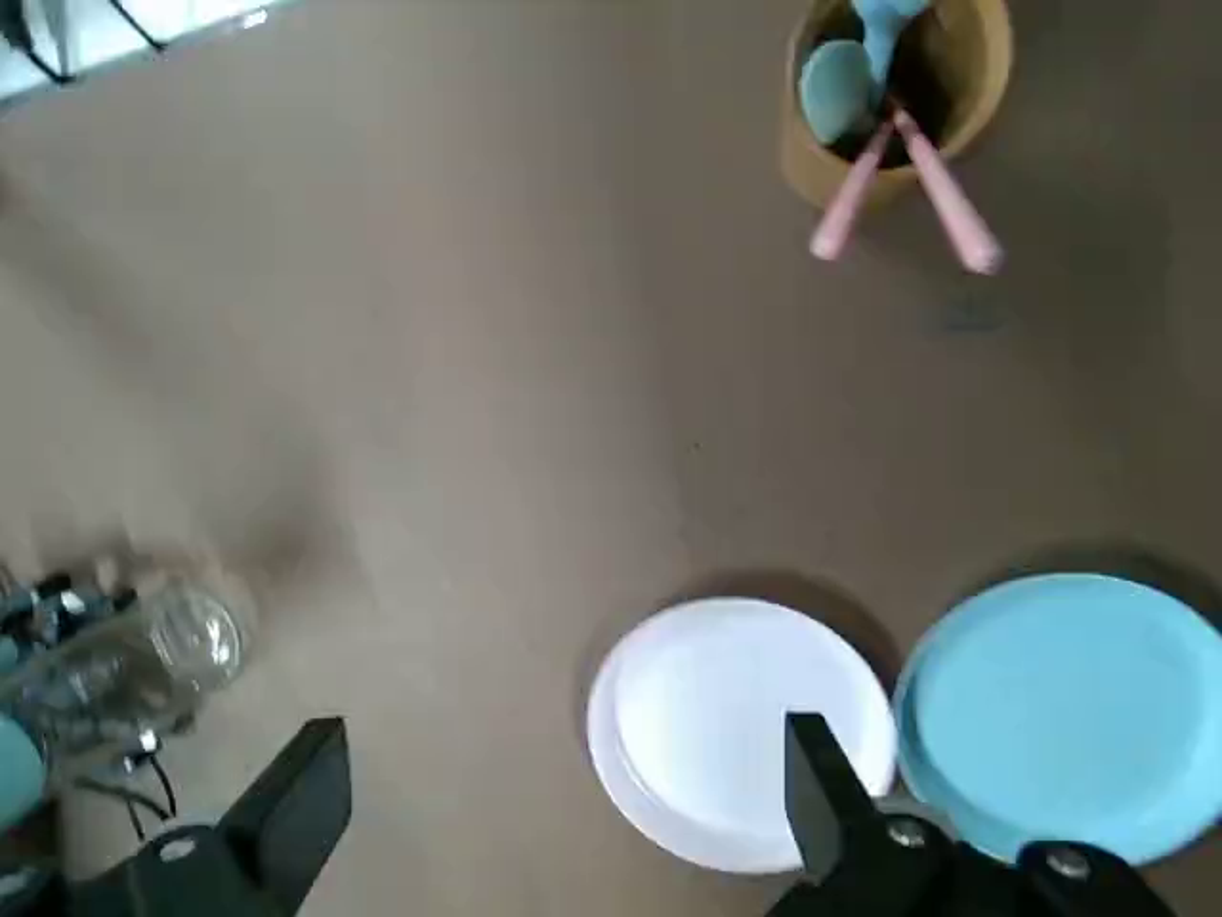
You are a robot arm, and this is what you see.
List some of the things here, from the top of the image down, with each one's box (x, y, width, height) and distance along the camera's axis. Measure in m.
1. wooden utensil holder: [779, 0, 235, 208]; 0.284 m
2. light blue spoon: [798, 40, 73, 105]; 0.256 m
3. pink handled utensil: [892, 107, 112, 166]; 0.208 m
4. pink handled utensil: [810, 120, 82, 142]; 0.211 m
5. light blue plate: [895, 573, 327, 291]; 0.421 m
6. clear glass jar: [0, 577, 250, 216]; 0.483 m
7. white plate: [588, 598, 309, 275]; 0.471 m

